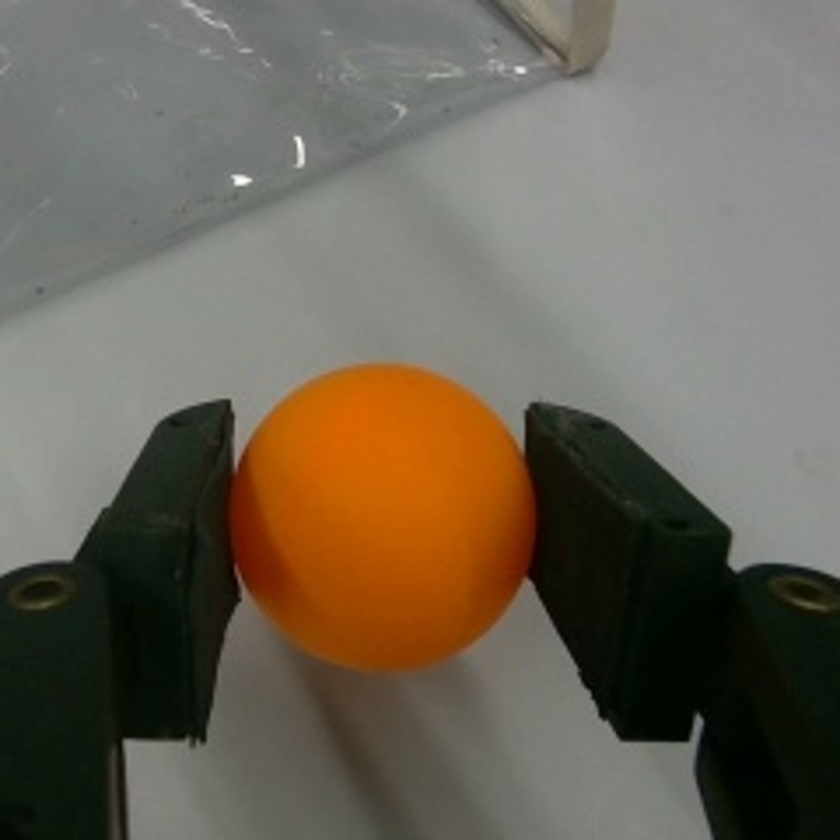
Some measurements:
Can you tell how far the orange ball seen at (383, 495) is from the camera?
Relative to the camera, the orange ball seen at (383, 495) sits at a depth of 7.6 centimeters.
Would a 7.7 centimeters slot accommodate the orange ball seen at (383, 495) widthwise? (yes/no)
Yes
